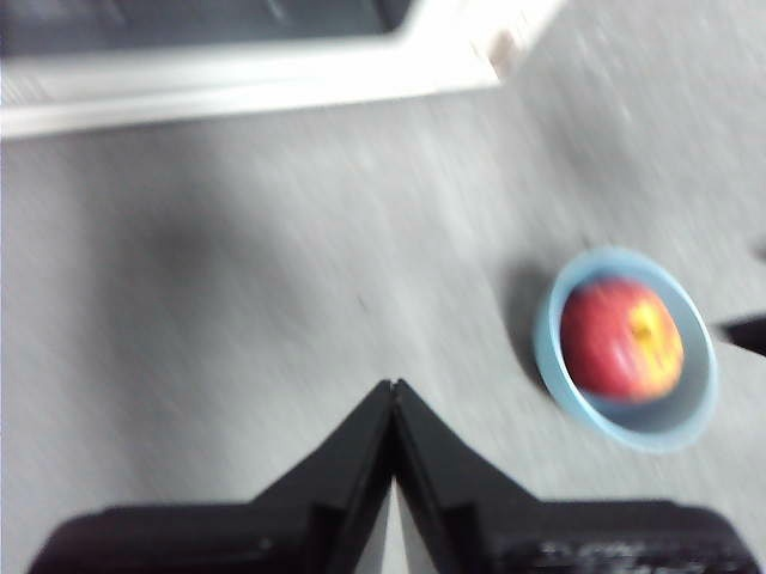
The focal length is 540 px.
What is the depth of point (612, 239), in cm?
43.9
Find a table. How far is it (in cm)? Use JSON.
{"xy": [239, 299], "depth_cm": 33.5}
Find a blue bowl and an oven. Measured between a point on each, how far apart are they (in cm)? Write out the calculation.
Blue bowl: pixel (689, 415), depth ~ 34.2 cm
Oven: pixel (263, 71), depth ~ 32.5 cm
Gap across the image ~ 33.6 cm
Depth gap = 34.2 - 32.5 = 1.7 cm
Total distance = sqrt(gap across the image**2 + depth gap**2) = sqrt(33.6**2 + 1.7**2) = 33.6 cm
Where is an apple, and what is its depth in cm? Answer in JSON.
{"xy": [619, 337], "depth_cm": 33.8}
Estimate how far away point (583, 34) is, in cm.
50.2
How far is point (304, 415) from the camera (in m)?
0.325
